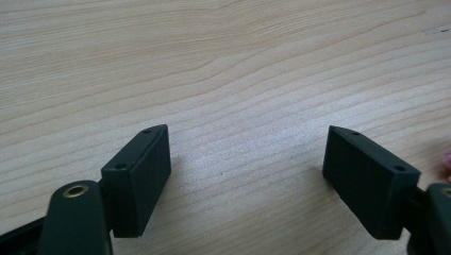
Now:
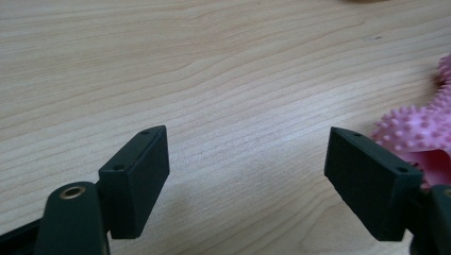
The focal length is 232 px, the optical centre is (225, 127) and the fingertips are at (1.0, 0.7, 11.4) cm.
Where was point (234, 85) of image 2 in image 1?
[263, 89]
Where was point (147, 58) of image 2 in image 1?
[162, 56]
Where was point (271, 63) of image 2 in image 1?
[309, 62]
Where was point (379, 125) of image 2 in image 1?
out of view
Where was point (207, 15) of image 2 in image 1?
[233, 5]
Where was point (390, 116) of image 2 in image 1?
out of view
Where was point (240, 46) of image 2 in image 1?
[271, 41]
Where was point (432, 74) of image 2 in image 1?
out of view
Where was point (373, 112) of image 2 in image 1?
[443, 127]
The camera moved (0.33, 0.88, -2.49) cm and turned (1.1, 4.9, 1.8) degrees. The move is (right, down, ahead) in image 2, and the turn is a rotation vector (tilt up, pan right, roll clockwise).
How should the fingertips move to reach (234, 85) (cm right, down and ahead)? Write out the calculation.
Same point in image 1: (263, 89)
Lens distortion: small
Corrected for the turn = (263, 89) rotated by (-1.1, -4.9, -1.8) degrees = (242, 93)
Disparity in x = 242 - 234 = 8 px, too small to triangulate
Depth by eye ≈ 15.5 cm
Right of the camera = (x - centre x) * depth / focal length = (234 - 225) * 15.5 / 232 = 0.6 cm
Down from the camera = (y - centre y) * depth / focal length = (85 - 127) * 15.5 / 232 = -2.8 cm
Offset = (right, down, depth) - fingertips = (0.6, -2.8, 15.5) - (1.0, 0.7, 11.4) = (-0.4, -3.5, 4.1) cm
Between the fingers? no
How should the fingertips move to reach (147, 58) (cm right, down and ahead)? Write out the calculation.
Same point in image 1: (162, 56)
Lens distortion: small
Corrected for the turn = (162, 56) rotated by (-1.1, -4.9, -1.8) degrees = (138, 61)
Disparity in x = 138 - 147 = -9 px, too small to triangulate
Depth by eye ≈ 16.2 cm
Right of the camera = (x - centre x) * depth / focal length = (147 - 225) * 16.2 / 232 = -5.4 cm
Down from the camera = (y - centre y) * depth / focal length = (58 - 127) * 16.2 / 232 = -4.8 cm
Offset = (right, down, depth) - fingertips = (-5.4, -4.8, 16.2) - (1.0, 0.7, 11.4) = (-6.4, -5.5, 4.8) cm
Between the fingers? no
